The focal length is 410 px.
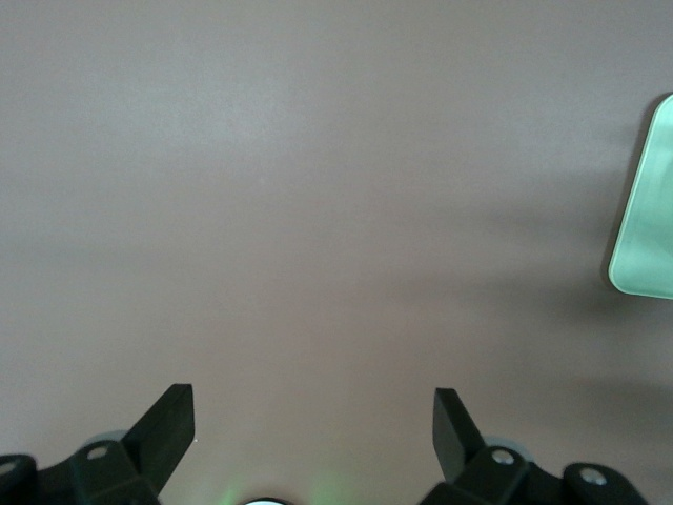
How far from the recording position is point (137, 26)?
1.700ft

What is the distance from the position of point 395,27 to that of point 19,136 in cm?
52.8

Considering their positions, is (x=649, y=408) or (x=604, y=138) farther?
(x=649, y=408)

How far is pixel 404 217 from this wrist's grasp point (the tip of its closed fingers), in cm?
42.3

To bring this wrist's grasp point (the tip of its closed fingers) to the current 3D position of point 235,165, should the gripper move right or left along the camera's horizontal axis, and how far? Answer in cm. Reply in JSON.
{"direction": "left", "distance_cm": 13.2}

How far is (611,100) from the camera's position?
20.17 inches

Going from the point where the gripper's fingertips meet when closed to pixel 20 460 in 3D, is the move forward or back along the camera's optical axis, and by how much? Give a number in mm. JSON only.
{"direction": "back", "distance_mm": 59}

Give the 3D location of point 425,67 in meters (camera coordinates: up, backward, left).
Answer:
(0.240, -0.514, -0.108)

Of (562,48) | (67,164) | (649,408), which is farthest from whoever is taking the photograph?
(649,408)

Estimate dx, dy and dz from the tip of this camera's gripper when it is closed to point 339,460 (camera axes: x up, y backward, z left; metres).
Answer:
(-0.265, -0.489, -0.009)

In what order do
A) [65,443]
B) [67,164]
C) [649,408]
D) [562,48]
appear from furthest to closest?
[65,443], [649,408], [67,164], [562,48]

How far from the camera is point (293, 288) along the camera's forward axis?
590 millimetres

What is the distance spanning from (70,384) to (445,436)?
0.71 metres

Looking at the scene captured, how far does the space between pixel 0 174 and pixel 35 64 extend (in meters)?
0.16

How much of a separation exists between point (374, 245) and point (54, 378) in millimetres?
551

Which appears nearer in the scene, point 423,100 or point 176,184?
point 423,100

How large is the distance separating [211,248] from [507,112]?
439mm

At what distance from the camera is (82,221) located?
1.908ft

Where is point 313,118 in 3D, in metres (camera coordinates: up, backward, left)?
(0.182, -0.535, 0.034)

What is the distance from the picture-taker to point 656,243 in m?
0.54

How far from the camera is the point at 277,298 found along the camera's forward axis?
0.59m

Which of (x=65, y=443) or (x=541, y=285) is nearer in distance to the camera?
(x=541, y=285)

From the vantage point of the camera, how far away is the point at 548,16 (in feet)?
1.62

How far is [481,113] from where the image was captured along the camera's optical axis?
52.3 centimetres

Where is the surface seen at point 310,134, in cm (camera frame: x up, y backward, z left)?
(16.3, -53.9, 3.8)

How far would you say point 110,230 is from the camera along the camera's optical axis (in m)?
0.58

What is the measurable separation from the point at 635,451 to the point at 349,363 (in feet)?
1.52
